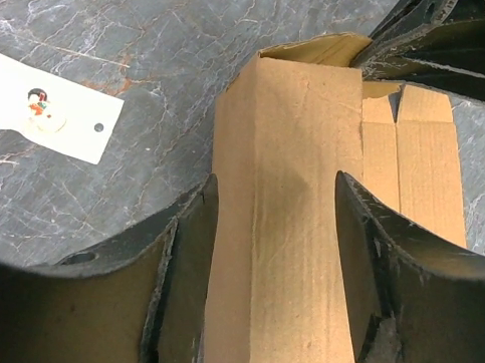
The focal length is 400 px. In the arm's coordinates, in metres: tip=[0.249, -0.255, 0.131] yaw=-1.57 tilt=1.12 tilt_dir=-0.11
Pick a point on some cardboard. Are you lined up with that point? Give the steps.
Cardboard: at (296, 122)
Spot straight below the gripper: (266, 190)
Offset right in the image ≈ 0.012 m
Offset up in the image ≈ 0.029 m
Image right, in the arm's axes = (cos(yaw), sin(yaw)) = (cos(-1.57), sin(-1.57)) = (0.001, -1.000)
Image up, in the arm's axes = (-sin(yaw), cos(yaw)) = (1.000, 0.001)
Move = offset right · image right + offset up · image up = 0.012 · (0.001, -1.000) + 0.029 · (1.000, 0.001) = (0.029, -0.012) m
New position = tip + move = (0.249, -0.255) + (0.029, -0.012) = (0.278, -0.267) m
Distance to move = √(0.029² + (-0.012)²) = 0.031 m
Lined up (within 0.02 m)? 0.031 ≥ 0.02, so no
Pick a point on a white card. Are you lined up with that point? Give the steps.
White card: at (88, 112)
Spot straight below the gripper: (266, 190)
Offset right in the image ≈ -0.097 m
Offset up in the image ≈ 0.057 m
Image right, in the arm's axes = (cos(yaw), sin(yaw)) = (cos(-1.57), sin(-1.57)) = (0.001, -1.000)
Image up, in the arm's axes = (-sin(yaw), cos(yaw)) = (1.000, 0.001)
Move = offset right · image right + offset up · image up = -0.097 · (0.001, -1.000) + 0.057 · (1.000, 0.001) = (0.057, 0.097) m
New position = tip + move = (0.249, -0.255) + (0.057, 0.097) = (0.306, -0.158) m
Distance to move = √(0.057² + 0.097²) = 0.113 m
Lined up (within 0.02 m)? 0.113 ≥ 0.02, so no
